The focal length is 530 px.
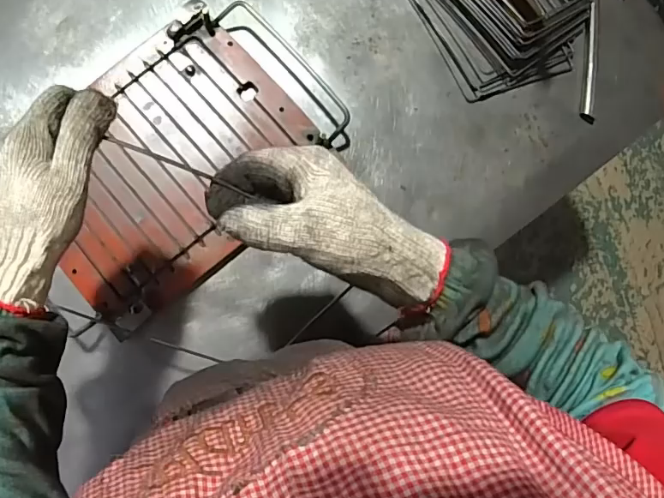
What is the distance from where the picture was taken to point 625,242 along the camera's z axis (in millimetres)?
1385

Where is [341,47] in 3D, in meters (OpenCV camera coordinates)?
(0.022, -0.232, 0.579)

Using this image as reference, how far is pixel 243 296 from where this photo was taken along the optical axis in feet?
1.815

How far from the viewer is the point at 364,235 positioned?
0.308 metres

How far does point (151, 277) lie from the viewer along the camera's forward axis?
52.2 centimetres

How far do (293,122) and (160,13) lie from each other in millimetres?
206

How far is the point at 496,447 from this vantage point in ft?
0.658

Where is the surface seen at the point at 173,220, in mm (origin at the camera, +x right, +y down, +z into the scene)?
(-161, -31, 526)

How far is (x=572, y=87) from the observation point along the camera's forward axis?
2.059 ft

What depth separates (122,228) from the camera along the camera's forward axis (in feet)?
1.693

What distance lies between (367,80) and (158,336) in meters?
0.367

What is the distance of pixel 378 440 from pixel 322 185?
0.517 ft

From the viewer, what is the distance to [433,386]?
249 millimetres

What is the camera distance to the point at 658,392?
302 millimetres

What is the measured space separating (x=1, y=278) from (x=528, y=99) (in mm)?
601

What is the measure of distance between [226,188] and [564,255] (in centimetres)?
125.4

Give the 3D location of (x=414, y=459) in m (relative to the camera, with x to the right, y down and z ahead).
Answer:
(0.035, 0.080, 0.195)
